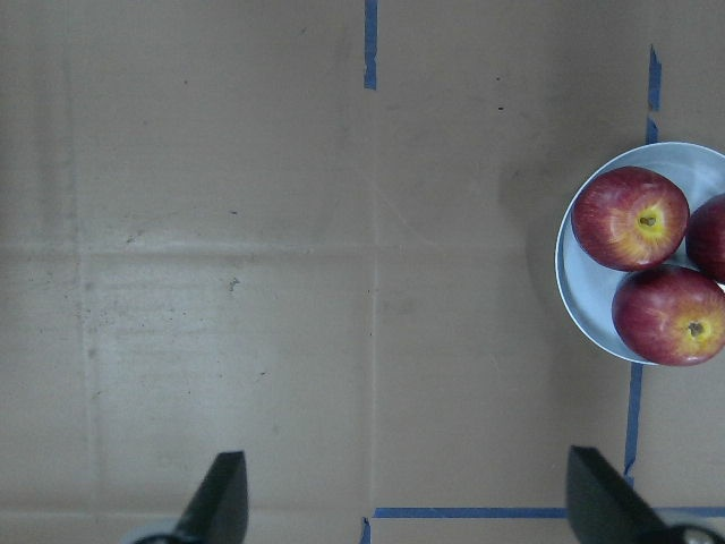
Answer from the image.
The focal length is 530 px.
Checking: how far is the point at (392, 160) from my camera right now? 43.8 cm.
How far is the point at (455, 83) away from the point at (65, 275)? 36.6 cm.
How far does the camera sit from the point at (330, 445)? 46.5 cm.
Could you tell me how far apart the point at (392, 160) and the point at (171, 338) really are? 24.2 cm.
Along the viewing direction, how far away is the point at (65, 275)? 44.7 cm.
